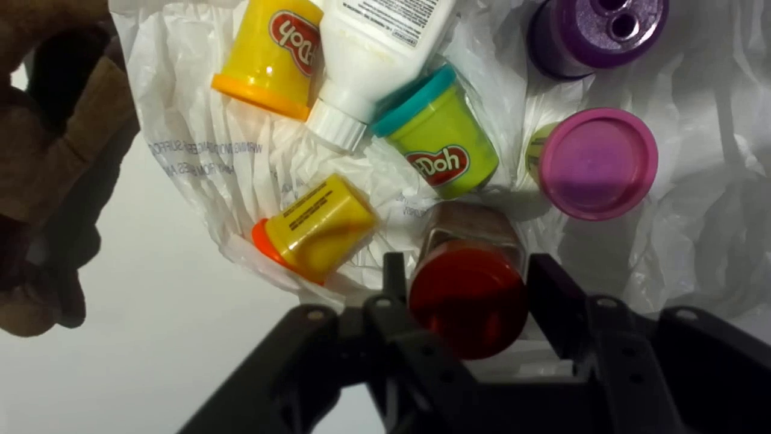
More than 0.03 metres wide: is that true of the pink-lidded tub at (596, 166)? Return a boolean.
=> True
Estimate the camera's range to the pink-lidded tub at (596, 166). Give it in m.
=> Approximately 0.204 metres.
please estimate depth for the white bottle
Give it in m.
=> Approximately 0.218 metres.
